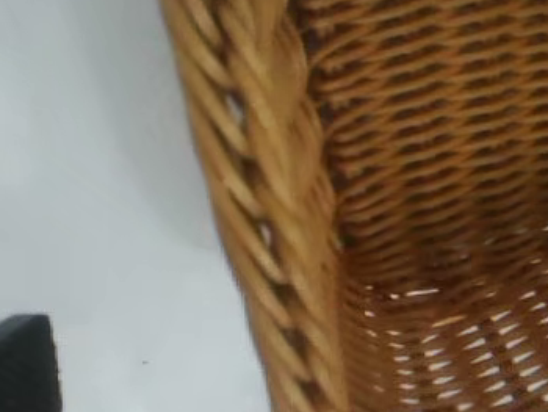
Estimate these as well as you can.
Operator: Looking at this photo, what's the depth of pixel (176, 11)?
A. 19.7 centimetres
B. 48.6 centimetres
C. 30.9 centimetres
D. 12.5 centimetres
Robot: D
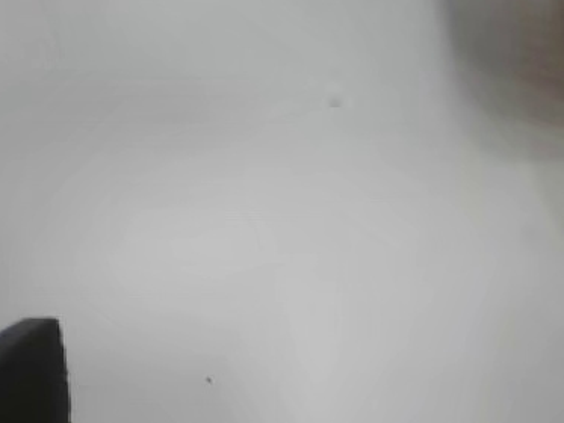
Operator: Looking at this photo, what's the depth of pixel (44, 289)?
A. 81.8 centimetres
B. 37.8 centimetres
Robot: B
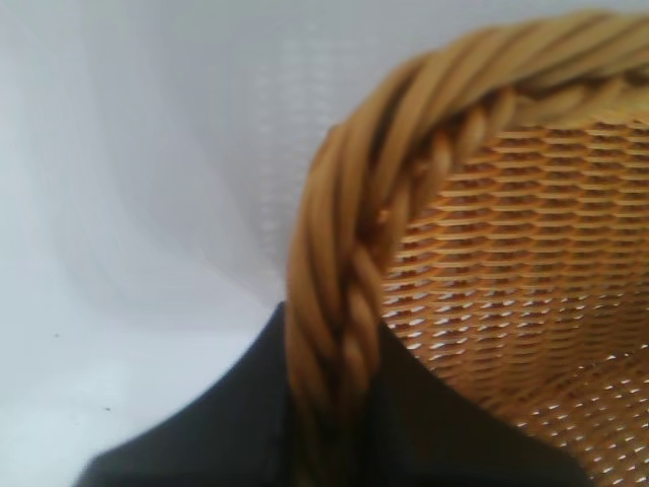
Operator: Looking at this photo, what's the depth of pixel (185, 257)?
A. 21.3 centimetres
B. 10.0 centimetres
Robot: A
